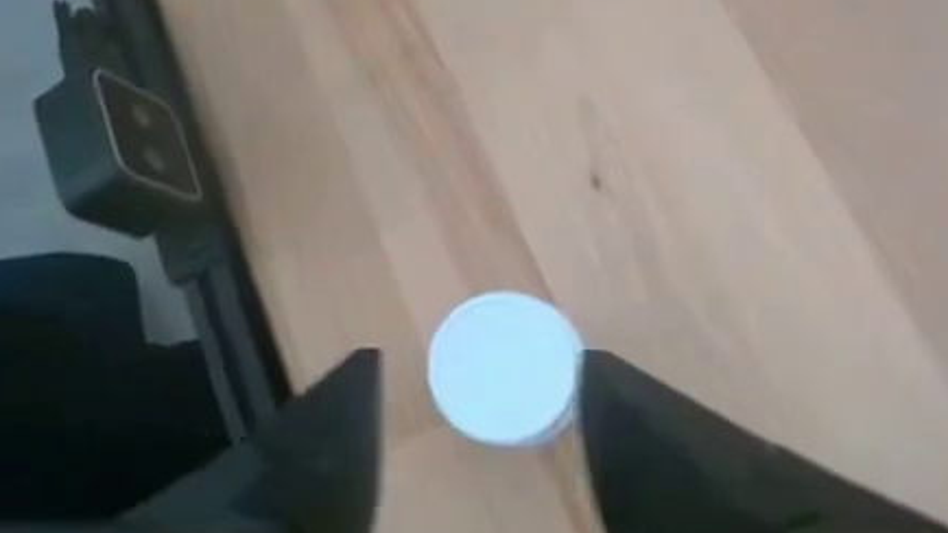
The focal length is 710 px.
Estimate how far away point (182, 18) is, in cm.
29.0
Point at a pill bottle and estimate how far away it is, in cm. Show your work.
Location: (505, 368)
Endpoints: (494, 443), (514, 291)
Apparent span = sqrt((514 - 494)^2 + (443 - 291)^2) = 153 px
Physical span ≈ 3.5 cm
Distance = focal length * physical span / apparent span = 710 * 3.5 / 153 = 16.2 cm
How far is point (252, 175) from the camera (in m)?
0.264
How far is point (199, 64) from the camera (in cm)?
28.3
